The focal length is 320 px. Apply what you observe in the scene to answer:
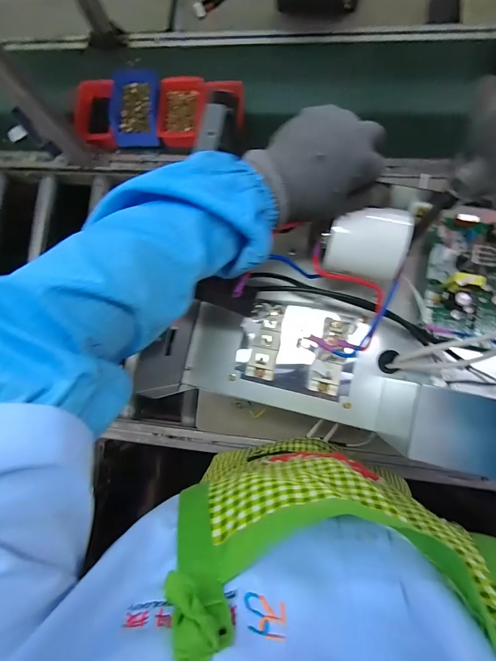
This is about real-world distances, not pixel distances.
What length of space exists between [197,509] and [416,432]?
20.4cm

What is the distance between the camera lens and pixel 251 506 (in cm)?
20.9

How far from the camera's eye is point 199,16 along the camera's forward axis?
83.3cm

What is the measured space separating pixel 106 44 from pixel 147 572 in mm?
1170

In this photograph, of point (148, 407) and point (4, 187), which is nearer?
point (4, 187)

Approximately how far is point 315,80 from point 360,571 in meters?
1.27

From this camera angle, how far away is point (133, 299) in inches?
8.32

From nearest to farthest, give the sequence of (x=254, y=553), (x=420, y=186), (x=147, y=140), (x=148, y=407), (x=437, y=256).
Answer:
(x=254, y=553), (x=420, y=186), (x=437, y=256), (x=147, y=140), (x=148, y=407)

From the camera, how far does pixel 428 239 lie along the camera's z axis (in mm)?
405

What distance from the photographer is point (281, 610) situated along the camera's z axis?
16.7 cm

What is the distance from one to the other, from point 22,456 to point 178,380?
0.885 ft

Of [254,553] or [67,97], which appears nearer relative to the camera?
[254,553]

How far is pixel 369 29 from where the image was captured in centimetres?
84.1

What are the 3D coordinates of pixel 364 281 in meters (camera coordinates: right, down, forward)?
(0.123, -0.052, 0.343)

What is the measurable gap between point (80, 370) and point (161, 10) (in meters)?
1.07

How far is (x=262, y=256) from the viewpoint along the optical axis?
0.26 meters

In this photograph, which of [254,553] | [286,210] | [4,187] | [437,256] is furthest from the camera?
[4,187]

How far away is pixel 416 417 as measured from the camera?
0.30 meters

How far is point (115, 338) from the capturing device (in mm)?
227

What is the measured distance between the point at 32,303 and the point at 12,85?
63.4 centimetres

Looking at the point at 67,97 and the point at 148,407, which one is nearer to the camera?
the point at 67,97

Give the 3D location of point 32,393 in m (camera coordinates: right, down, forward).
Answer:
(-0.113, 0.033, 0.170)

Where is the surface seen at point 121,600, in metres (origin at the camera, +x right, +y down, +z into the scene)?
(-0.064, 0.137, 0.164)
